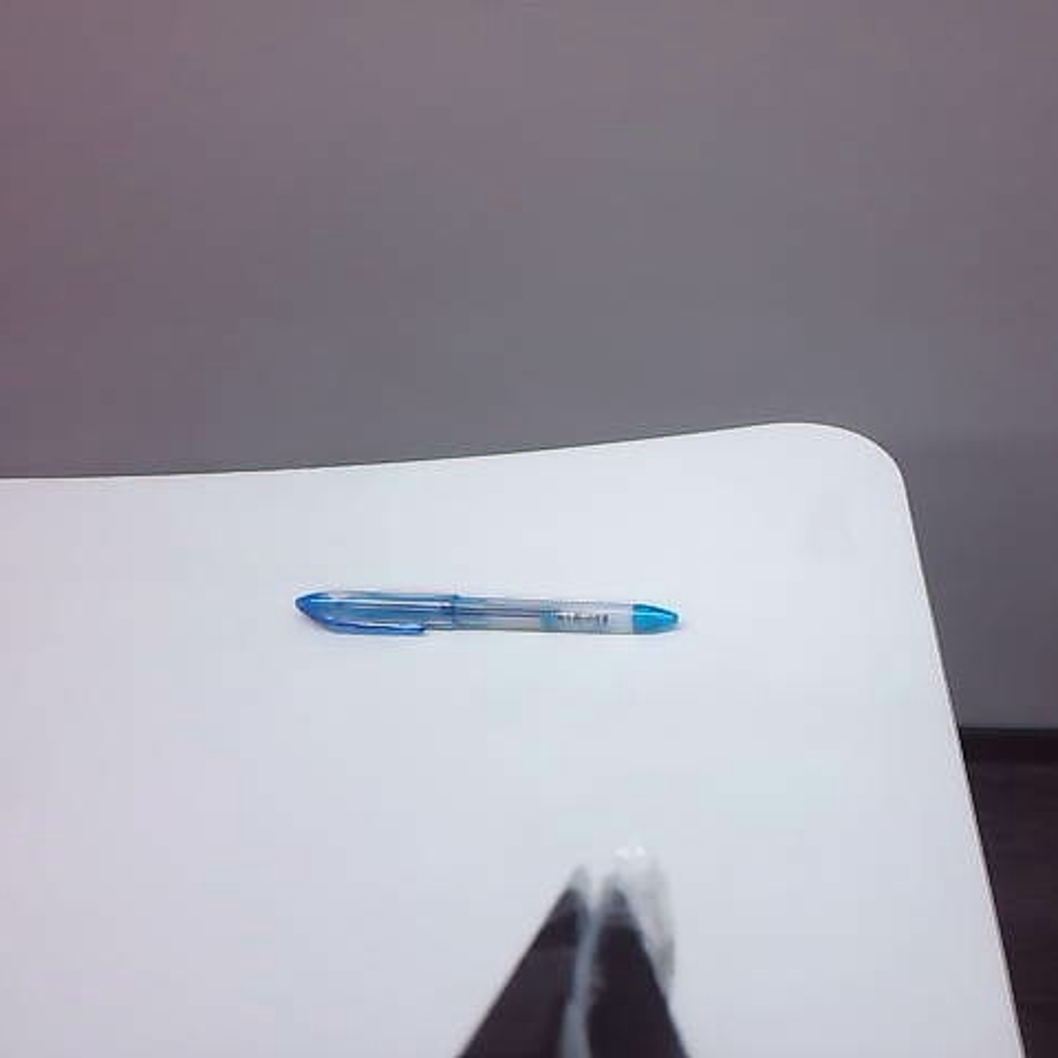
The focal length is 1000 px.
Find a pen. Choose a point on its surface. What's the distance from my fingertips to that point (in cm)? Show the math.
Where the fingertips would meet: pixel (582, 916), depth ≈ 9.6 cm
Pen: pixel (342, 611), depth ≈ 40.4 cm
Ahead = object depth - fingertip depth = 40.4 - 9.6 = 30.8 cm
Right of the fingertips ≈ -12.5 cm
Down from the fingertips ≈ -0.3 cm
Distance = √(ahead² + right² + down²) = √(30.8² + (-12.5)² + (-0.3)²) = 33.2 cm
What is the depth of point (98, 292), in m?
0.815
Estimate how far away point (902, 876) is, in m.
0.300
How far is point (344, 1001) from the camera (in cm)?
28.2
